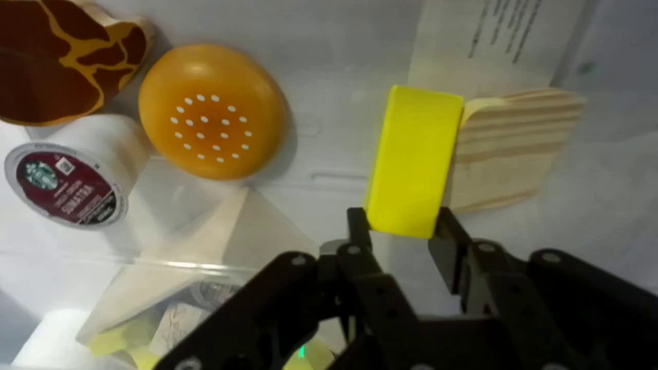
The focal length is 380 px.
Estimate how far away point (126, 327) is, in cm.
21.4
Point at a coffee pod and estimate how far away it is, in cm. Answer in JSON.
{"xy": [66, 185], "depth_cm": 17.1}
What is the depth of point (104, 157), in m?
0.168
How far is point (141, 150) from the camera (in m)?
0.196
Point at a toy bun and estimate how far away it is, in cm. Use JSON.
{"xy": [214, 112], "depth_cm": 17.5}
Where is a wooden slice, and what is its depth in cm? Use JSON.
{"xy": [513, 149], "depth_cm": 18.1}
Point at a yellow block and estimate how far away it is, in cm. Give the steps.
Location: (417, 159)
Edges: (396, 235), (429, 91)
Apparent size = √((429 − 396)² + (235 − 91)²) = 148 px
Actual size ≈ 6.0 cm
Depth = focal length × actual size / apparent size = 380 × 6.0 / 148 = 15.4 cm
